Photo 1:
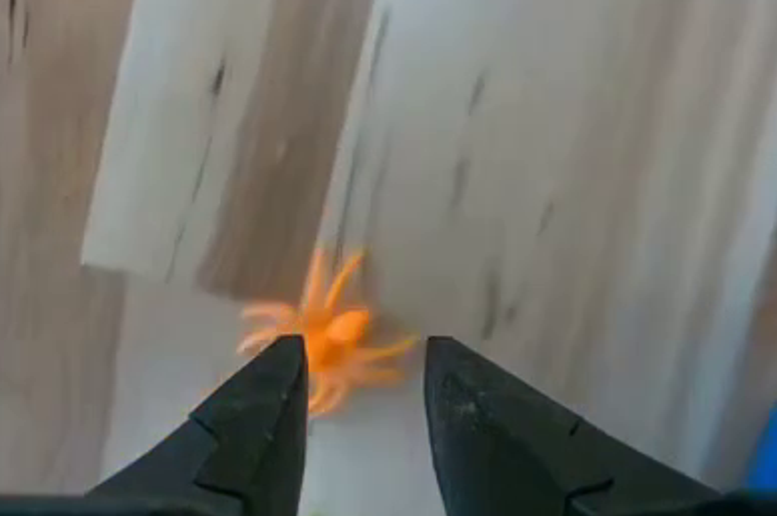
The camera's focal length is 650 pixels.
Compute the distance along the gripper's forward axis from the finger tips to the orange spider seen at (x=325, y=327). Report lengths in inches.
Around 0.7 inches
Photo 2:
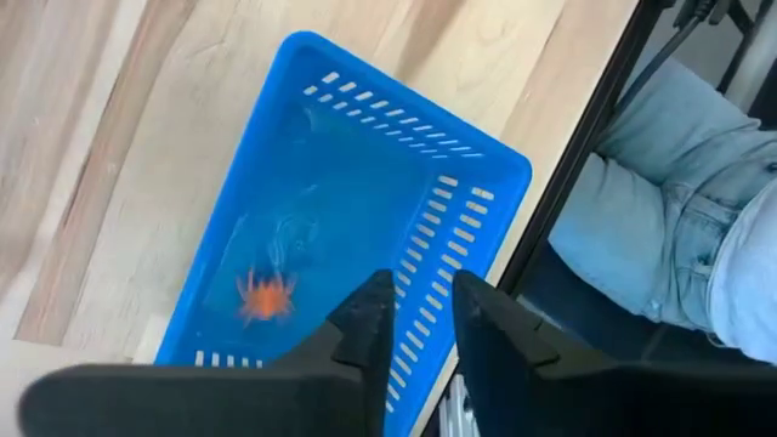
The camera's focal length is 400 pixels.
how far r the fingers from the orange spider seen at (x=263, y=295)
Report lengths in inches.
Around 4.6 inches
